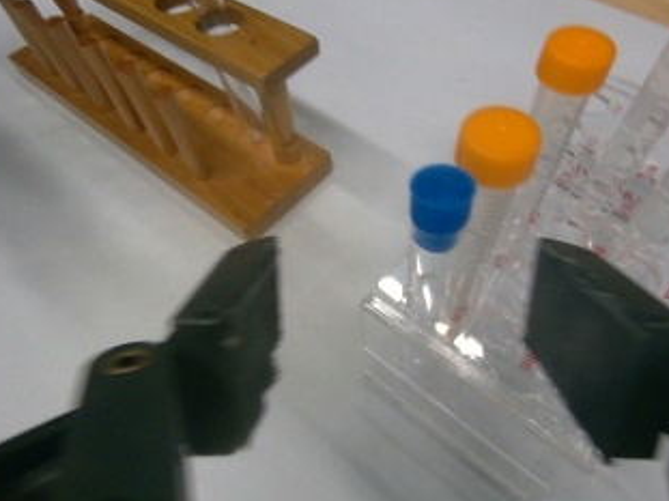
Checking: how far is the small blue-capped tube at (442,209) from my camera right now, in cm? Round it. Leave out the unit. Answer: 11
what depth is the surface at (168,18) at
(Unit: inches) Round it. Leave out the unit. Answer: 9
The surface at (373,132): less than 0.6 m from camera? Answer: yes
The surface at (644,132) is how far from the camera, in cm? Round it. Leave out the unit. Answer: 18
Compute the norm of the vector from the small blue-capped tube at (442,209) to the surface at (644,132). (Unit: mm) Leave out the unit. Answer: 124
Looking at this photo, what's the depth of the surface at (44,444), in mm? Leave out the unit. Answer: 62
